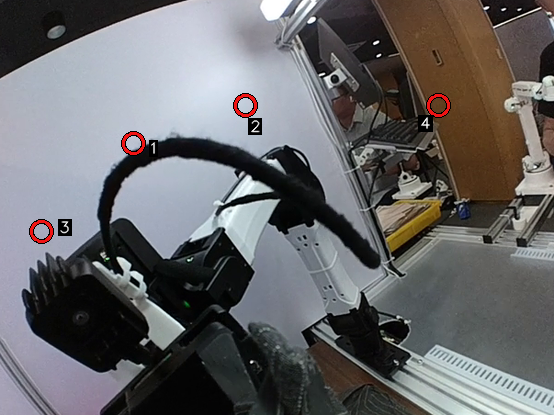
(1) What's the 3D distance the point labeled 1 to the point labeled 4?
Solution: About 2707 mm, straight-line.
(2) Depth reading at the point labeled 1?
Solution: The depth is 629 mm.
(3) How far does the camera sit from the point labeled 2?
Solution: About 719 mm.
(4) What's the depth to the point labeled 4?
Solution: Maybe 2489 mm.
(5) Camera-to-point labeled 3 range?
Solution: I'd estimate 553 mm.
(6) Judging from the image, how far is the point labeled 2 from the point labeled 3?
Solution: Estimated: 561 mm.
